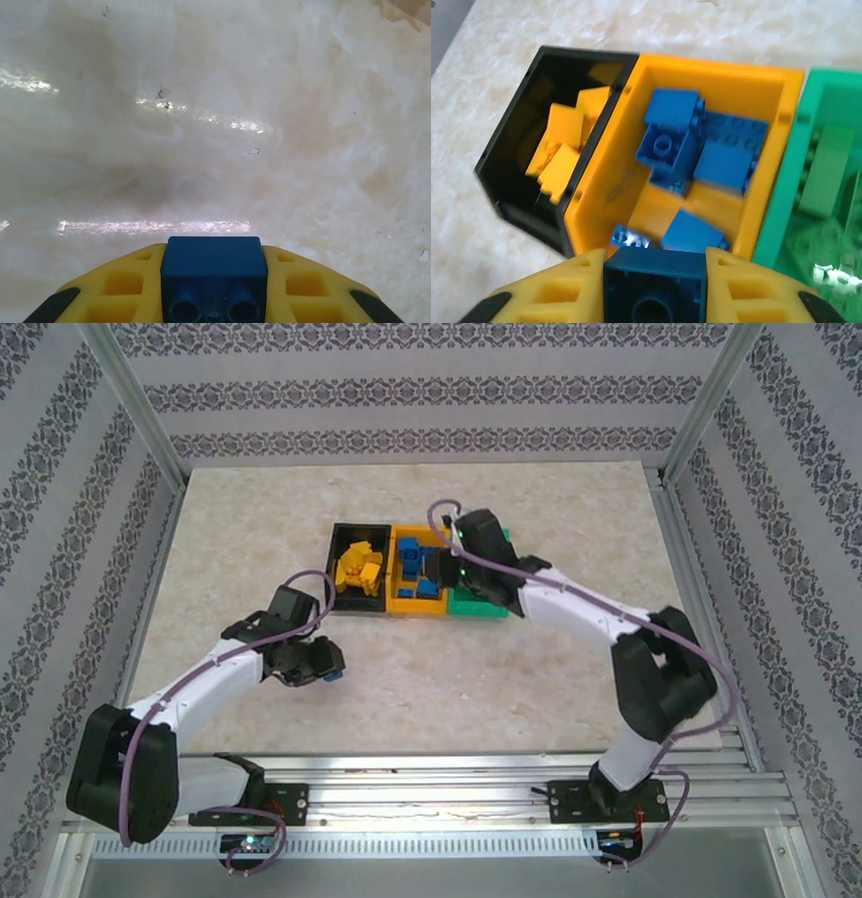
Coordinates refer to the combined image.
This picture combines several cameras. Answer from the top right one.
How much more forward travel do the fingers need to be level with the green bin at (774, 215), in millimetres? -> ~43 mm
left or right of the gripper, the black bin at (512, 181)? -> left
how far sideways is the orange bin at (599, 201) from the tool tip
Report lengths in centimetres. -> left: 3.6 cm
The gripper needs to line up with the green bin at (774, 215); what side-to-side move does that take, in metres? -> right: 0.066 m
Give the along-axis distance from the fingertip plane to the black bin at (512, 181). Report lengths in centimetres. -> ~16.9 cm
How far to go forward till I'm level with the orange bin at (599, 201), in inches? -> ~4.0 in
